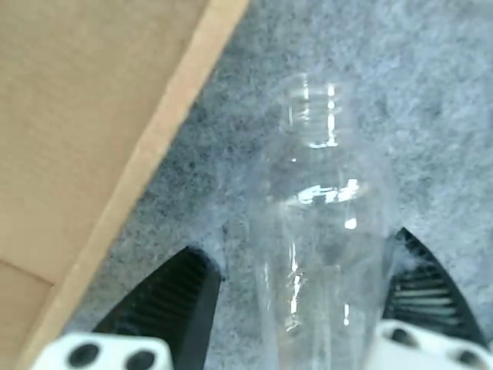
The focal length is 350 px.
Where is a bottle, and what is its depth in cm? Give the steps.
Position in the image: (320, 202)
Endpoints: (249, 222), (392, 222)
Span in pixels = 392 − 249 = 143 px
Real span ≈ 5.1 cm
Depth = focal length × real span ÷ span in pixels = 350 × 5.1 ÷ 143 = 12.5 cm
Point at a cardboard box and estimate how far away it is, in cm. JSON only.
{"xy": [103, 77], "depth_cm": 10.5}
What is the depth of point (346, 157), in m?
0.113
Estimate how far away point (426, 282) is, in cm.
9.2
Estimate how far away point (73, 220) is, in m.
0.129
